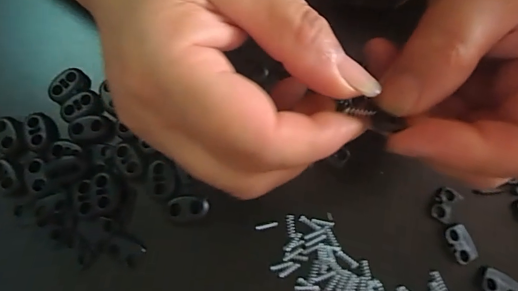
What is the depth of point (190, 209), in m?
0.184
